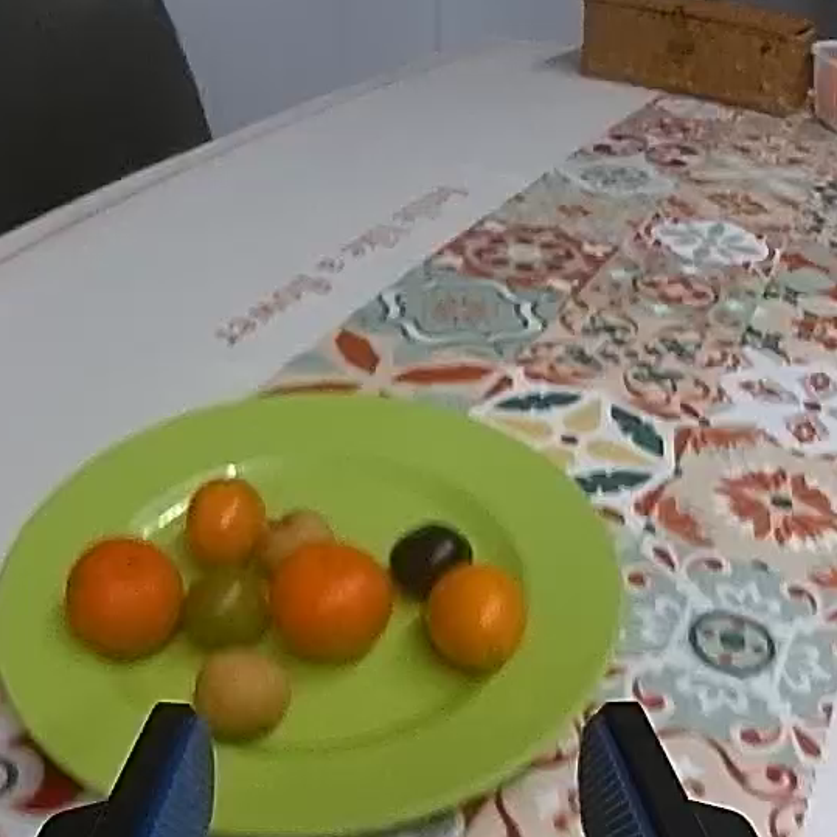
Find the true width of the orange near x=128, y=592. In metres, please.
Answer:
Approximately 0.04 m.
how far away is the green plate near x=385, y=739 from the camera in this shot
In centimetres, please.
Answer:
Approximately 28 cm.
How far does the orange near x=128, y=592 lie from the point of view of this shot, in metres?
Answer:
Approximately 0.30 m.
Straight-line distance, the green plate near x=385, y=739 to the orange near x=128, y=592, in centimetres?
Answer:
Approximately 9 cm.
